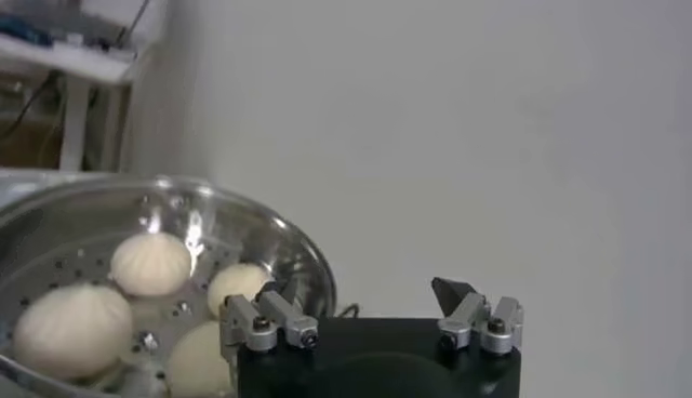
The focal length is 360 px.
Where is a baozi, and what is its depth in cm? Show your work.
Pixel: (151, 263)
Edge pixels: (150, 234), (150, 296)
Apparent size = 296 − 234 = 62 px
Physical size ≈ 6.3 cm
Distance = focal length × physical size / apparent size = 360 × 6.3 / 62 = 36.6 cm
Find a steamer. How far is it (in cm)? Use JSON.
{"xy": [291, 260], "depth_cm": 40.6}
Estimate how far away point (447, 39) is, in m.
0.474
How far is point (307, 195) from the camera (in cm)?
69.3
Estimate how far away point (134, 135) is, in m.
1.441
